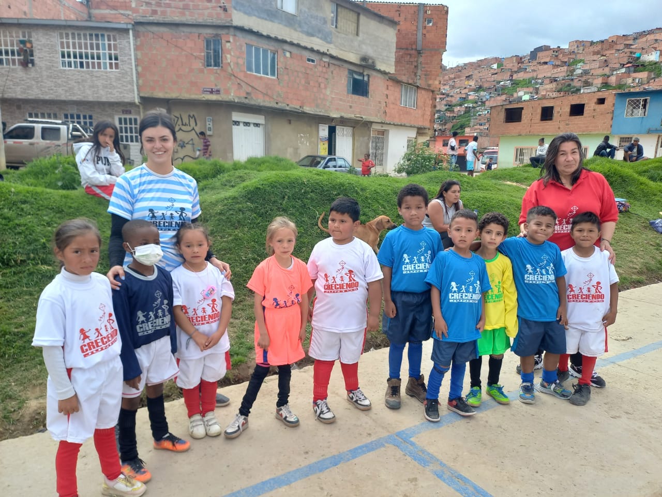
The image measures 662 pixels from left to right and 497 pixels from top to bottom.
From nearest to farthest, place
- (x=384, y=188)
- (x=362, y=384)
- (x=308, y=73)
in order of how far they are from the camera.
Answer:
(x=362, y=384) < (x=384, y=188) < (x=308, y=73)

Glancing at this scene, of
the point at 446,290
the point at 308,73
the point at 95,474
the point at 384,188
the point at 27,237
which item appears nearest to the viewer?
the point at 95,474

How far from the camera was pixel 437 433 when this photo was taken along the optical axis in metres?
3.00

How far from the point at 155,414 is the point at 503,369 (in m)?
3.01

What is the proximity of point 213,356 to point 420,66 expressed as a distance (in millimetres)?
30943

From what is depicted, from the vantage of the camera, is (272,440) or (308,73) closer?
(272,440)

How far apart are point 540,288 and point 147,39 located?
17029 millimetres

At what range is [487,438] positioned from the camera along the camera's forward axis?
2.96 meters

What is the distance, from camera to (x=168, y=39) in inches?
630

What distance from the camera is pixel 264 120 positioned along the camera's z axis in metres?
18.5

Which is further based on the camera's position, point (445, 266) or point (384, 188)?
point (384, 188)

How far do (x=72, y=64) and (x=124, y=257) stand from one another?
57.6 feet

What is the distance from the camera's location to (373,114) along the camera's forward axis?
79.6 feet

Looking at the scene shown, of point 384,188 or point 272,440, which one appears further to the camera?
point 384,188

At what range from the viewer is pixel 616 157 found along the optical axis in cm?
2950

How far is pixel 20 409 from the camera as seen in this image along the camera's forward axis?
121 inches

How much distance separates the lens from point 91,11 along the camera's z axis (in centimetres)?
1870

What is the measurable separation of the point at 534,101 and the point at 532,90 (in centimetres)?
3615

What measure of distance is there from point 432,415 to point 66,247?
2.54 metres

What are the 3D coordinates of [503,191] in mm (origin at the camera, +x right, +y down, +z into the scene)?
(4115, -1363, 10539)

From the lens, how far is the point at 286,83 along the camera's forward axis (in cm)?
1869

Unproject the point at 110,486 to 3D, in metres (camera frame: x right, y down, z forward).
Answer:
(-1.16, 1.26, 2.33)

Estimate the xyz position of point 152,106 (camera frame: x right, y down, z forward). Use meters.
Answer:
(-6.74, -5.37, 16.70)
